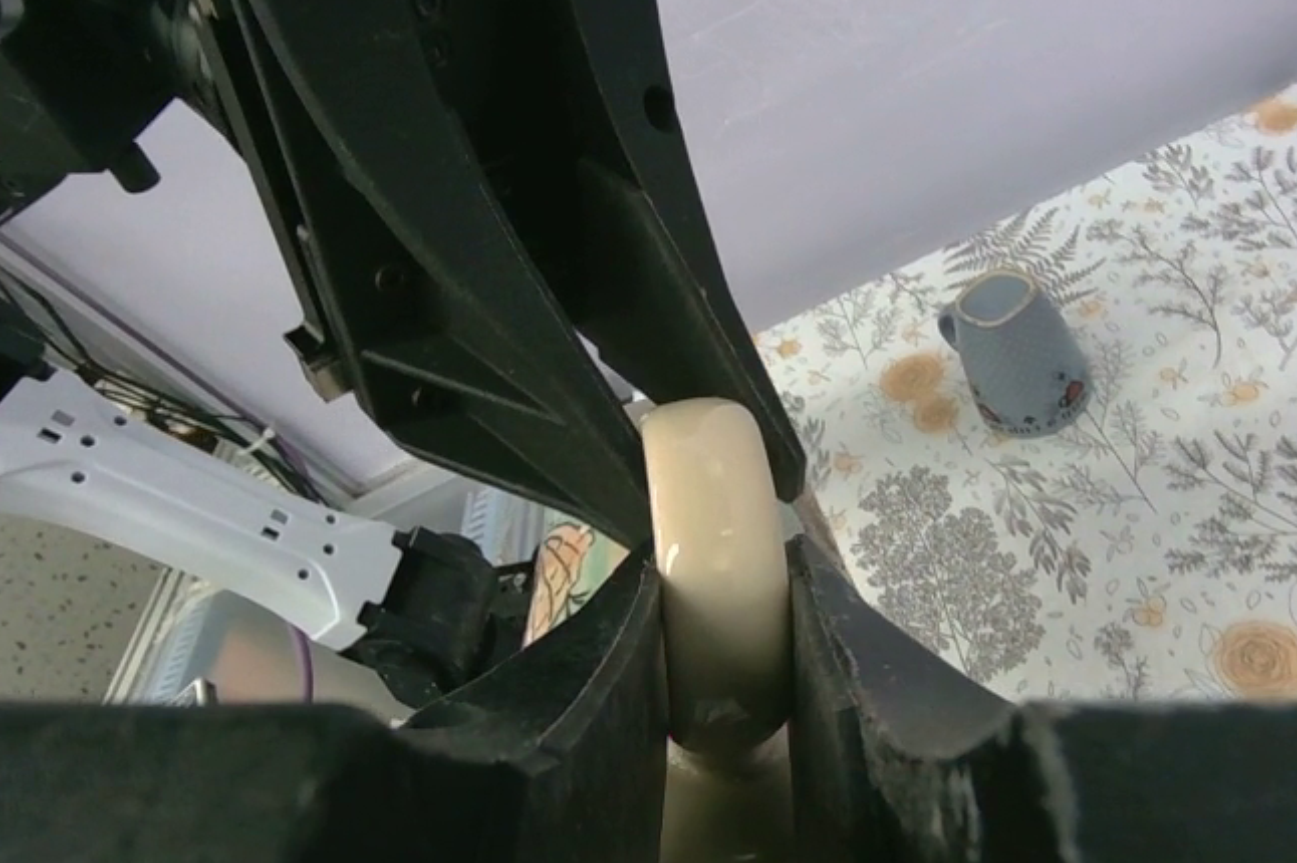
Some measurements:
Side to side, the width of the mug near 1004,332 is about 2.3 inches.
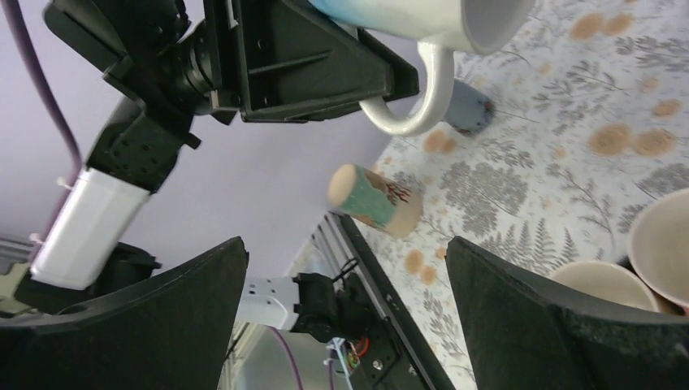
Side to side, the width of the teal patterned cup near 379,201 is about 3.1 inches.
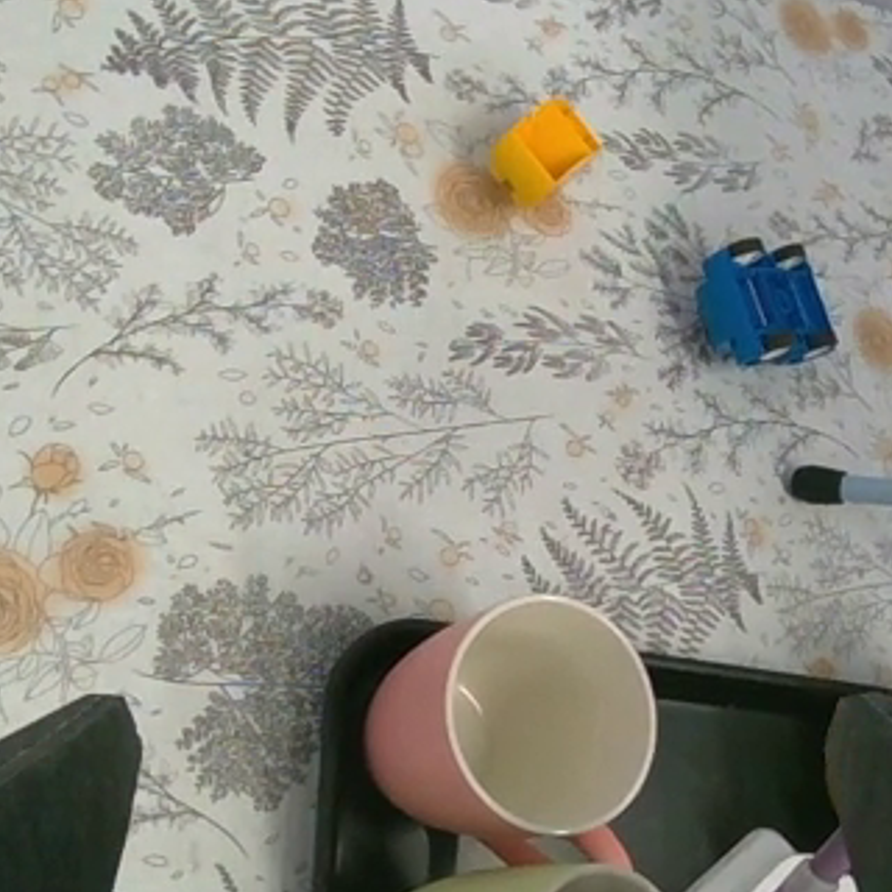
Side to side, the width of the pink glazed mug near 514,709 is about 3.9 inches.
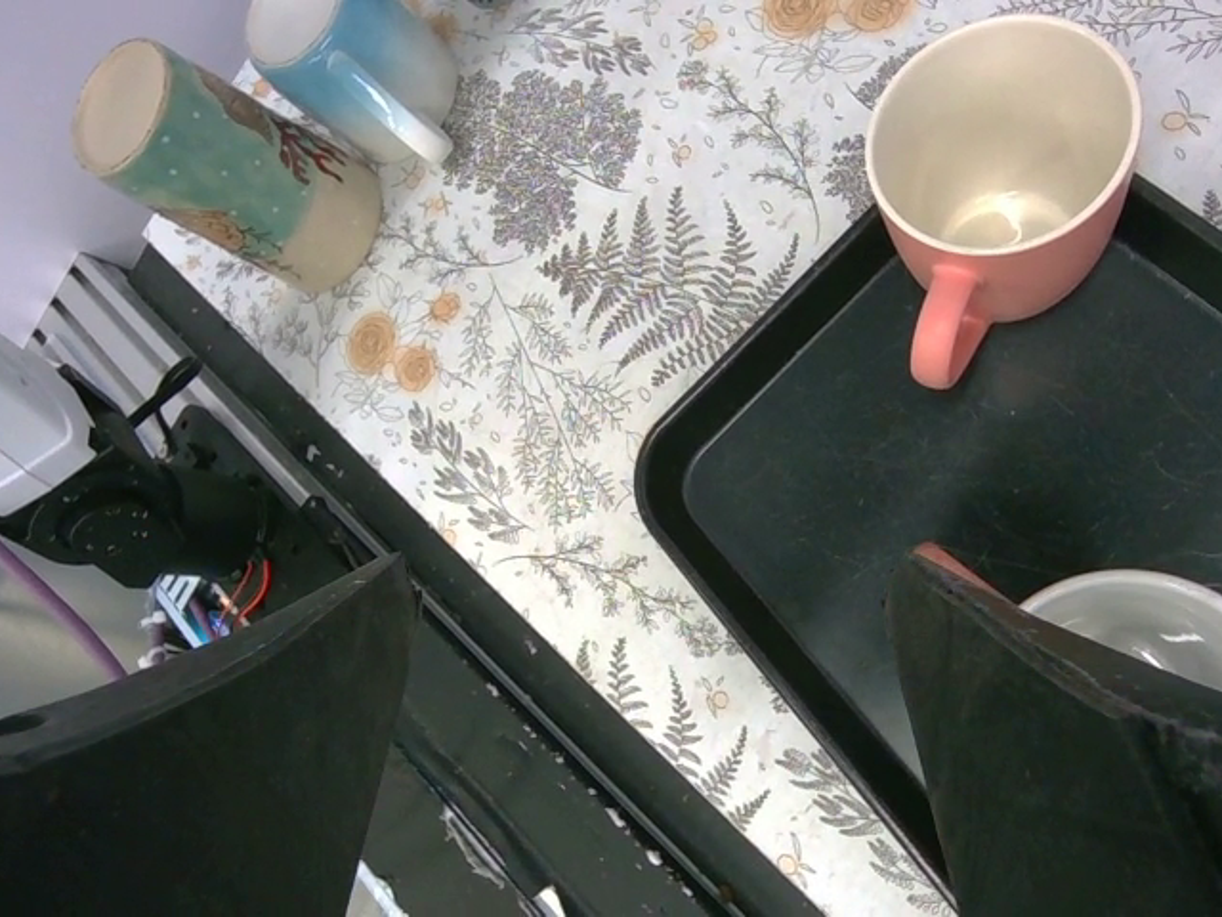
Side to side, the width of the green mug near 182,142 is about 3.0 inches.
